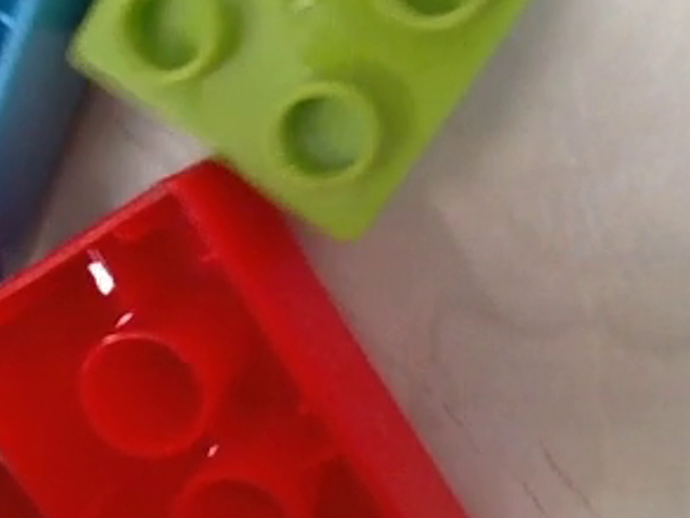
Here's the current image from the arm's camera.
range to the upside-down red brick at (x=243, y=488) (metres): 0.088
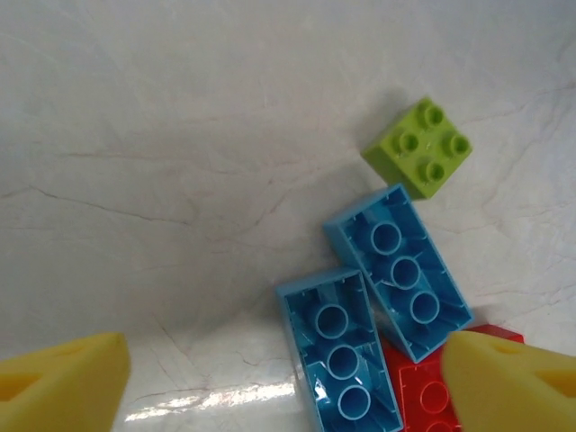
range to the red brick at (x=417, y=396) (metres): 0.137
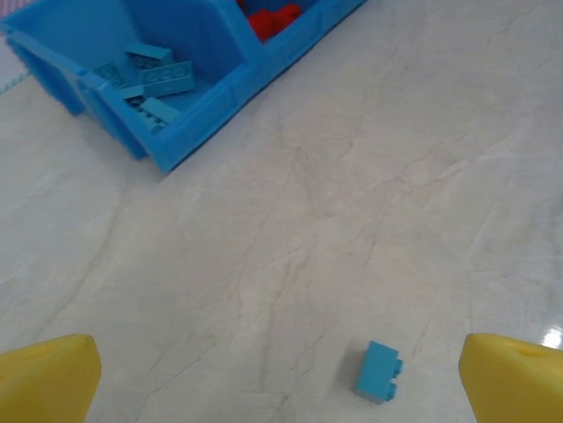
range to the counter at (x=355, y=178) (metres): 0.352
